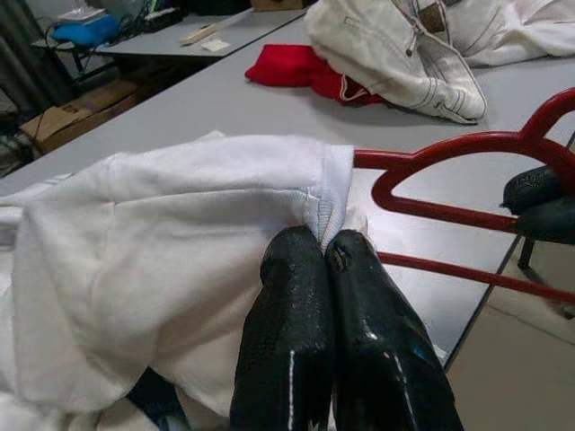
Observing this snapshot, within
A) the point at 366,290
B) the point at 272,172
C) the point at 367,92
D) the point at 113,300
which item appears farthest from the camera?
the point at 367,92

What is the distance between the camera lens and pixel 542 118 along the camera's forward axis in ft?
0.37

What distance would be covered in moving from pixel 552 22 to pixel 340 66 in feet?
1.05

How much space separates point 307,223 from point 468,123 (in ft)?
1.36

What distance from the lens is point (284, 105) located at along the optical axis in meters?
0.59

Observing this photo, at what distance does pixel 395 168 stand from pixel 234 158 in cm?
5.6

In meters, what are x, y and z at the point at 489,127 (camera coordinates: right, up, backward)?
(0.230, 0.105, -0.421)

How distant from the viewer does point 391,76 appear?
42.3 centimetres

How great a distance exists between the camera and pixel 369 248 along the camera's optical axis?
8.6cm

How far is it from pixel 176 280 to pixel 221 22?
3.980 feet

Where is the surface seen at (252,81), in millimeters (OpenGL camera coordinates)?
(-75, 263, -699)

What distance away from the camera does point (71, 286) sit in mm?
133

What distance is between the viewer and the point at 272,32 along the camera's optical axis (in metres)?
0.92

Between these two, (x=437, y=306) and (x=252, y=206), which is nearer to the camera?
(x=252, y=206)

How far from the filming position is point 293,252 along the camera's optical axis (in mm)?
78

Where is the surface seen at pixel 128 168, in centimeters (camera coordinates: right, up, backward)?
(-5.5, 1.7, -12.2)

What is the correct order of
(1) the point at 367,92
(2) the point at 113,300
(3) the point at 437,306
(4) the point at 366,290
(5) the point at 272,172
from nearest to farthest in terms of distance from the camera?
(4) the point at 366,290, (5) the point at 272,172, (2) the point at 113,300, (3) the point at 437,306, (1) the point at 367,92

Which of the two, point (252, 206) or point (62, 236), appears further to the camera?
point (62, 236)

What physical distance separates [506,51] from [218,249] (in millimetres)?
578

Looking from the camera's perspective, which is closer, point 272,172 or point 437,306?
point 272,172

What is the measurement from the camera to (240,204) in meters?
0.10

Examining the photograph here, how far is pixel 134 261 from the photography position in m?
0.12
